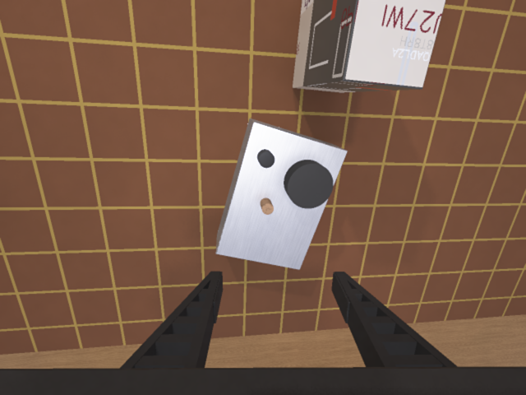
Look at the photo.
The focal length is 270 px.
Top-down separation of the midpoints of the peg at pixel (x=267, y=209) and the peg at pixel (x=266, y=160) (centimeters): 3.6
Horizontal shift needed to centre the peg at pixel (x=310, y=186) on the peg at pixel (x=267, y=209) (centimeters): 3.5
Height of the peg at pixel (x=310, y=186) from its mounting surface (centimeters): 1.3
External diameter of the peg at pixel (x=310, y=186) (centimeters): 3.4
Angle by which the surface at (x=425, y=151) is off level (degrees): 0
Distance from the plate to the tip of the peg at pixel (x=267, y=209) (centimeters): 1.2
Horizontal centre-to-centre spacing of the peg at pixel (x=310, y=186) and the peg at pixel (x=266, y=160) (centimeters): 3.7
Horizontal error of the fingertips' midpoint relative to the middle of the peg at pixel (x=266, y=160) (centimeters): 3.1
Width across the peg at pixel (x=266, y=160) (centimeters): 1.1
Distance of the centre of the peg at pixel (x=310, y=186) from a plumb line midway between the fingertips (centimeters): 4.1
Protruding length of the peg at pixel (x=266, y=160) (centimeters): 1.0
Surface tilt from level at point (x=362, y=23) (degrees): 0
